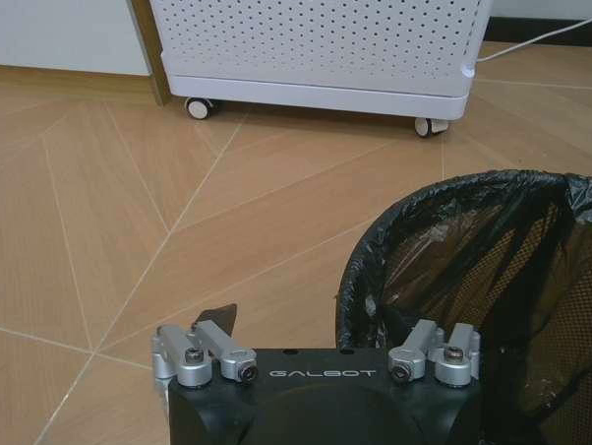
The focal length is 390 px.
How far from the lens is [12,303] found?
512 mm

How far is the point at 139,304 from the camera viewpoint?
50.8 centimetres

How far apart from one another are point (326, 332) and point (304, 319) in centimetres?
3.3

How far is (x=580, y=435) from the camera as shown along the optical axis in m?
0.312

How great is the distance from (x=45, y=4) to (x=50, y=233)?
0.469 metres

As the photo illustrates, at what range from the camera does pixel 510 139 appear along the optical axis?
0.734 m

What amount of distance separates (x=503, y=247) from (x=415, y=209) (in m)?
0.089

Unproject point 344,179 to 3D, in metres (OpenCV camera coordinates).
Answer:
(0.083, -0.073, 0.665)

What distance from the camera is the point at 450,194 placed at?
9.94 inches

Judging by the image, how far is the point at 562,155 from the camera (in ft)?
2.279

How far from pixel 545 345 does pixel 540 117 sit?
631 mm

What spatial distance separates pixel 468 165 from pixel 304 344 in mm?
439

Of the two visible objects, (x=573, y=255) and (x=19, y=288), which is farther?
(x=19, y=288)

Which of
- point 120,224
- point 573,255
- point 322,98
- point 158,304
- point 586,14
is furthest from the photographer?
point 586,14

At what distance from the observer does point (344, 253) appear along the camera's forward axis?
0.556m

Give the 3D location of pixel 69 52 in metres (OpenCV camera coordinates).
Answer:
(-0.478, -0.358, 0.806)

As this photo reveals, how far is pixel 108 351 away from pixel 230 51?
0.525m

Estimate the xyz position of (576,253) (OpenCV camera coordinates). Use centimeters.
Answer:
(19.1, 2.1, 26.4)

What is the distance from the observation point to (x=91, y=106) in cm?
87.4

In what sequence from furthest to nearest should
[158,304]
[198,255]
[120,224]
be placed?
[120,224], [198,255], [158,304]

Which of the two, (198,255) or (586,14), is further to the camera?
(586,14)

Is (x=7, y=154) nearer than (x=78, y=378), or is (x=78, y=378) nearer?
(x=78, y=378)

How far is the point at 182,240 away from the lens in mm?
584
